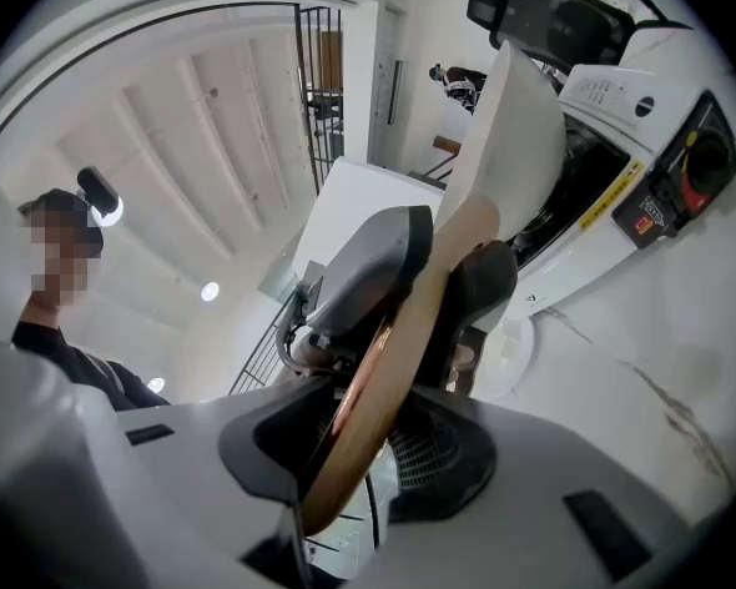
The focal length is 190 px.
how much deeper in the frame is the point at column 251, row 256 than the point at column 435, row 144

11.5 feet farther.

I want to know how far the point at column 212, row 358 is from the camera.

The depth is 13.9 feet.

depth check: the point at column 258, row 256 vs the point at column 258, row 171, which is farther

The point at column 258, row 256 is further away.

